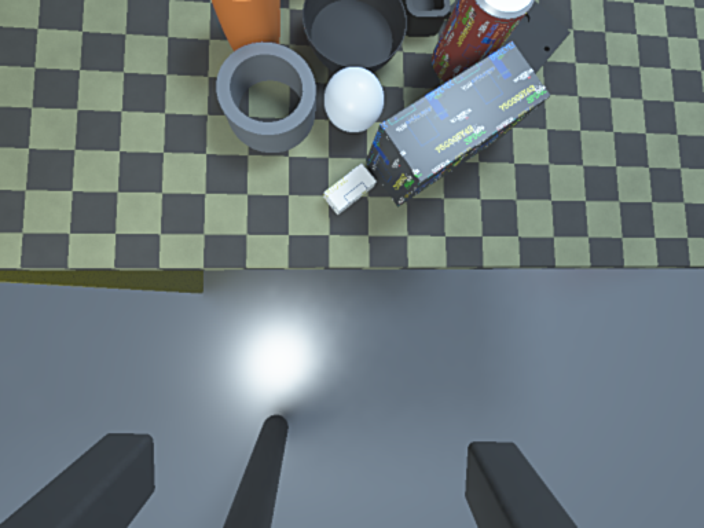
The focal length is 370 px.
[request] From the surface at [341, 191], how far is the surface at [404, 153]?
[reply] 92 millimeters.
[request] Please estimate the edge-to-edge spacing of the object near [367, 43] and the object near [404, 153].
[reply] 76 millimeters.
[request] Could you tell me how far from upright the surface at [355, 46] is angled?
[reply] 90 deg.
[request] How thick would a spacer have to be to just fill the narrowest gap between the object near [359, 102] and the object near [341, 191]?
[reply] 36 millimeters.
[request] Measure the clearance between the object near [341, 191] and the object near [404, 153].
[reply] 10 millimeters.
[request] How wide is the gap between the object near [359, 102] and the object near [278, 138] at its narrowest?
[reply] 10 millimeters.
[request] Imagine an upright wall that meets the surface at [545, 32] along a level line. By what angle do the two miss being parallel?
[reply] 90 deg.
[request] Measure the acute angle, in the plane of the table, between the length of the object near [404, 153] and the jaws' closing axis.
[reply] 36 deg.
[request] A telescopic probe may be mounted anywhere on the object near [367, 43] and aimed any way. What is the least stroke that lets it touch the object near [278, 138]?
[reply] 25 millimeters.
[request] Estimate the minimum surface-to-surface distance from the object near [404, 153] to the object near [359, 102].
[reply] 23 millimeters.
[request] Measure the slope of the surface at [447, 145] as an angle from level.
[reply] 0 deg.
